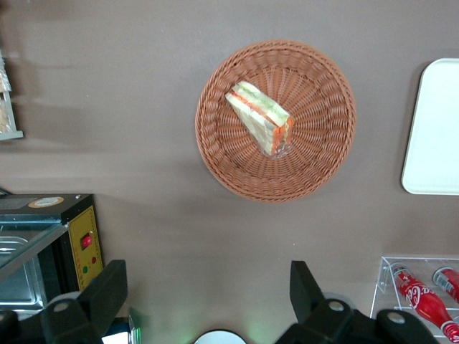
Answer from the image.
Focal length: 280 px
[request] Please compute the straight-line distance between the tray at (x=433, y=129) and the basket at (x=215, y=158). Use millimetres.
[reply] 439 millimeters
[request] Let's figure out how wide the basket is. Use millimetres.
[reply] 290 millimeters
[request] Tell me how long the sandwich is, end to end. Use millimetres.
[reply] 166 millimeters
